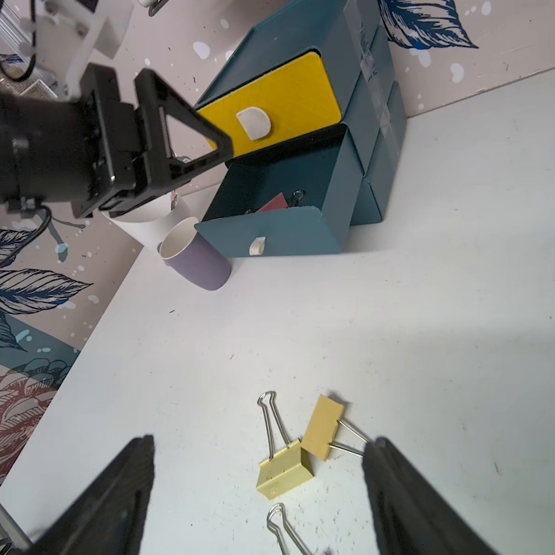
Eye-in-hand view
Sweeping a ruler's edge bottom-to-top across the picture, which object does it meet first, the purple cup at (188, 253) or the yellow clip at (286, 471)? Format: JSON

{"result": "the yellow clip"}

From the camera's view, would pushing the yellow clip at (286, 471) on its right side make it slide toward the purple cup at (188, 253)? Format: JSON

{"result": "yes"}

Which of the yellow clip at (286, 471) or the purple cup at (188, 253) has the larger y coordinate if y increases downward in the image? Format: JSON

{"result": "the yellow clip"}

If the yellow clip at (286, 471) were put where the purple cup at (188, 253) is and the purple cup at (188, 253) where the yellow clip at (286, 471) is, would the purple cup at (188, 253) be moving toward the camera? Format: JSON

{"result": "yes"}

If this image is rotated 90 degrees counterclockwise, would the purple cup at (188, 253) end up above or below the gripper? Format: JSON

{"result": "below"}

